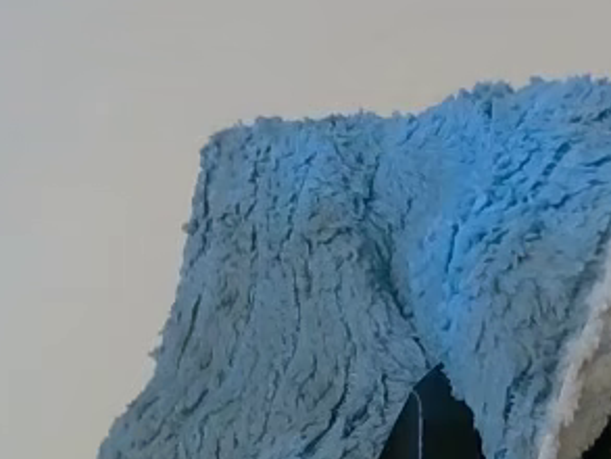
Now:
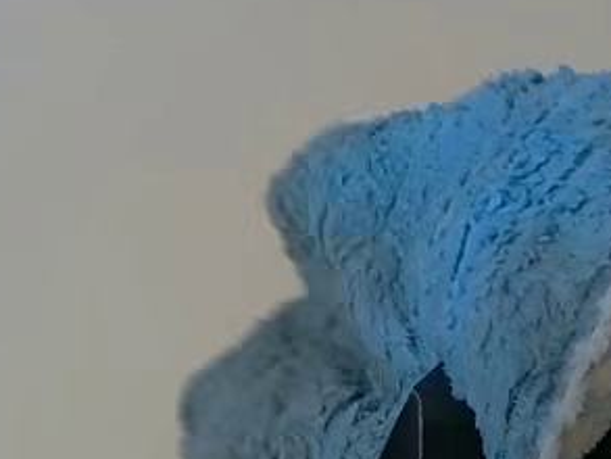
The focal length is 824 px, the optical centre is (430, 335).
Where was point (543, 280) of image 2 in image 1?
moved
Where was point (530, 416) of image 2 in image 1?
moved
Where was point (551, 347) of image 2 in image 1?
moved
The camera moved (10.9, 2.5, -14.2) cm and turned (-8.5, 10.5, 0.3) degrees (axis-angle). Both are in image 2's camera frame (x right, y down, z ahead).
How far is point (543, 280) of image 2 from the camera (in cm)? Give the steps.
In image 1: it moved, so can't triangulate
Depth ≈ 10.1 cm
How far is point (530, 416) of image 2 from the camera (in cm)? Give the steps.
In image 1: it moved, so can't triangulate
Depth ≈ 9.6 cm
